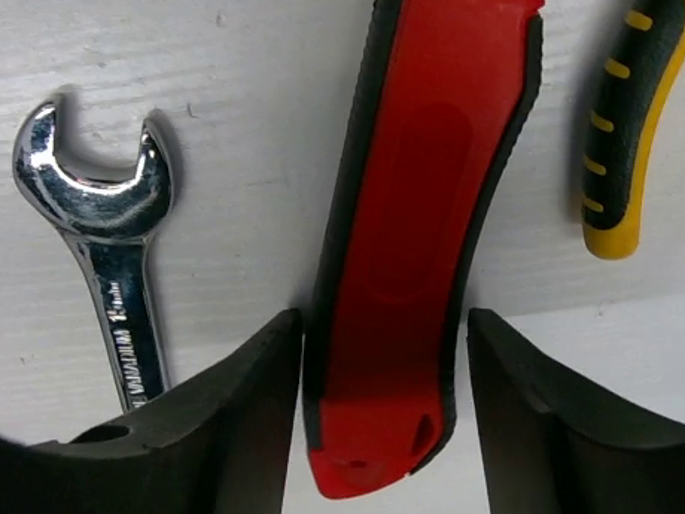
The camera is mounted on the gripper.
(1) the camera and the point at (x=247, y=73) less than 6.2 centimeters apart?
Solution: no
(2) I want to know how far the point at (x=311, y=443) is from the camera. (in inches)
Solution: about 5.9 inches
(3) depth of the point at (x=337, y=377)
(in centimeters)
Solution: about 13.8 centimeters
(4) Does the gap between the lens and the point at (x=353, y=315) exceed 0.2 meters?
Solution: no
